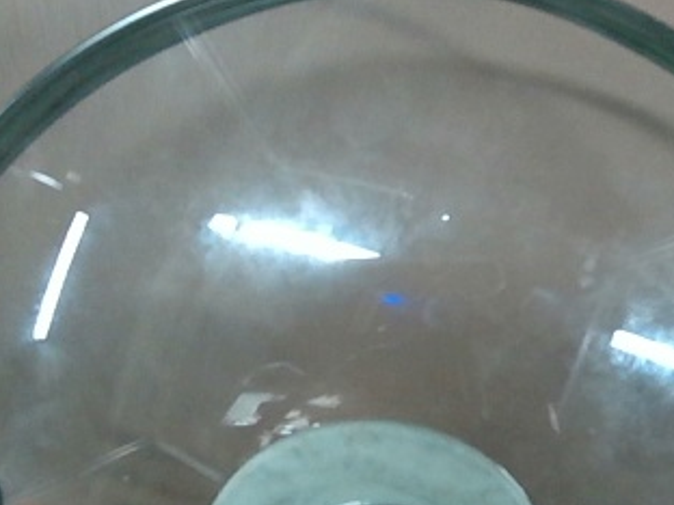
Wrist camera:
The camera sees the point at x=33, y=482 at a depth of 24.8 centimetres.
From the viewpoint of this photo, the point at x=243, y=113 is 24.0 centimetres away.
The distance of the point at x=33, y=482 from the point at x=243, y=113 is about 12.3 centimetres.
